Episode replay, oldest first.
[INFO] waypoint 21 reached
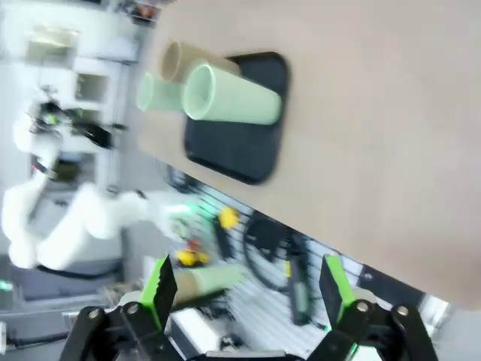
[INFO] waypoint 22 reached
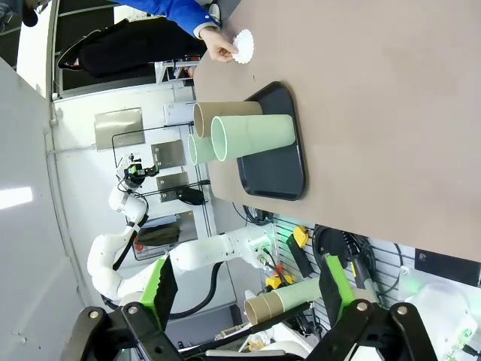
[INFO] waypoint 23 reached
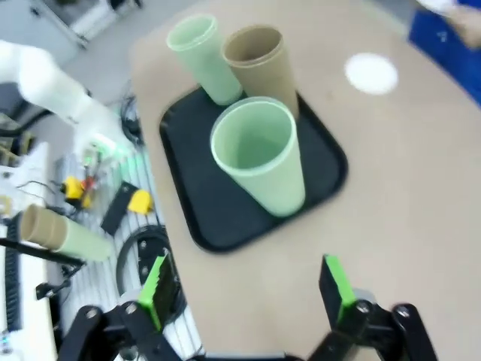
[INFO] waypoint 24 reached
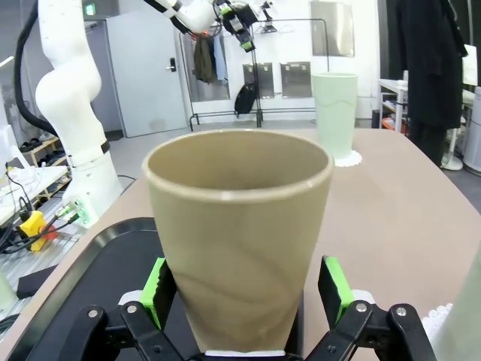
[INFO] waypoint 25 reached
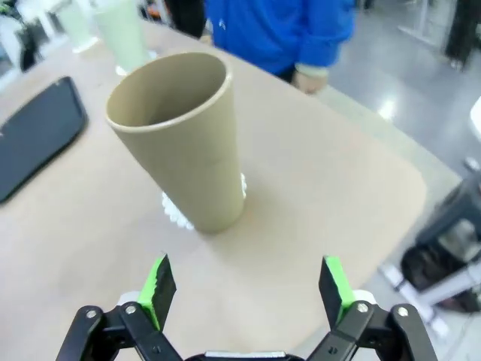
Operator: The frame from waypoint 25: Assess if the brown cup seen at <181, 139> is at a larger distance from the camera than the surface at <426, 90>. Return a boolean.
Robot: False
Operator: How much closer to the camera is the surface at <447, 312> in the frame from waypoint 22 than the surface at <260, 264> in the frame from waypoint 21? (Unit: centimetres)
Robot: 38.8
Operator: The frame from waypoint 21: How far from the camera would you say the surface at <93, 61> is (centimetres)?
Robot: 327.9
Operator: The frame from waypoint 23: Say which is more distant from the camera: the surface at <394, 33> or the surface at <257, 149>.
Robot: surface at <394, 33>
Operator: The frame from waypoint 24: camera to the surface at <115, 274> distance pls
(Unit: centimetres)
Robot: 27.8
